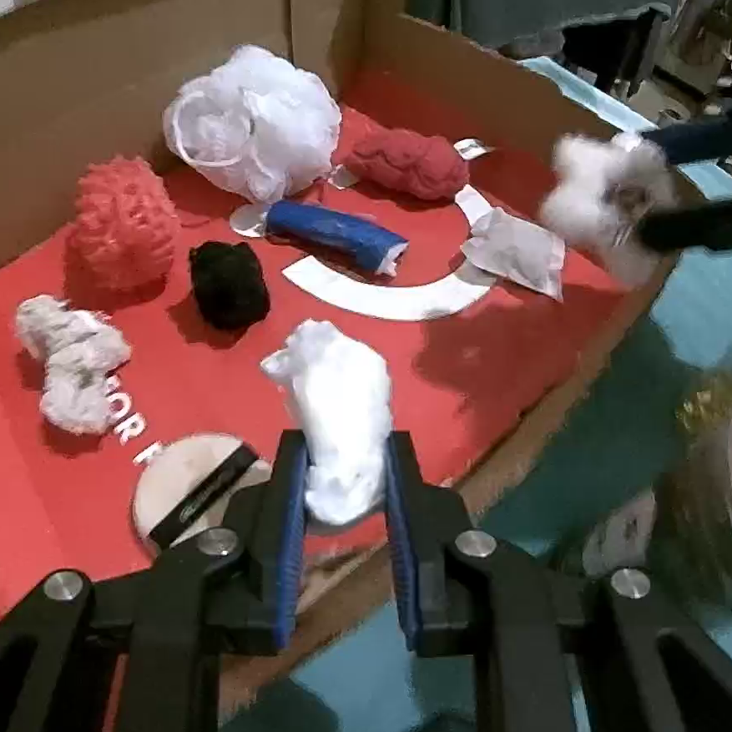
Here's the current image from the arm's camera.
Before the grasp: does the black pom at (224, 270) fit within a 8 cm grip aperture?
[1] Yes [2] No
[1]
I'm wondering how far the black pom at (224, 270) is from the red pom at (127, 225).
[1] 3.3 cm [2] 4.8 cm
[2]
